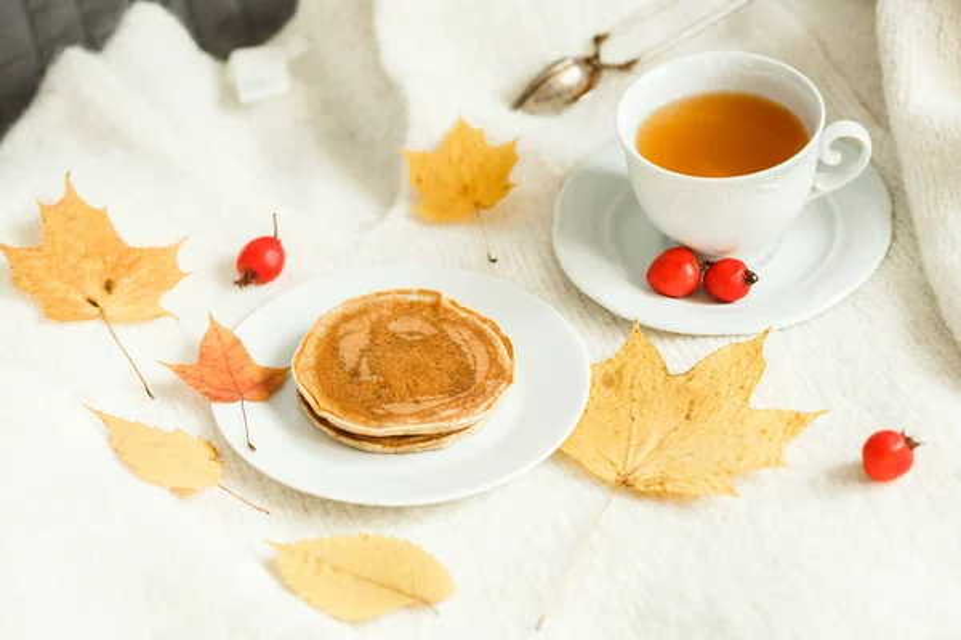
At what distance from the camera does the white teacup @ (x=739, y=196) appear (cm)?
Estimated at 84.6 cm.
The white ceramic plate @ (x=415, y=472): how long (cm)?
It's 16.1 cm long.
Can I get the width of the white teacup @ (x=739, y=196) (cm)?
Approximately 10.9 cm.
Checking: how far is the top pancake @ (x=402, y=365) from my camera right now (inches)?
About 32.9 in from the camera.
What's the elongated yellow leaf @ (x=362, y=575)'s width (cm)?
About 3.5 cm.
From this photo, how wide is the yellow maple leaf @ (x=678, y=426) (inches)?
Roughly 4.3 in.
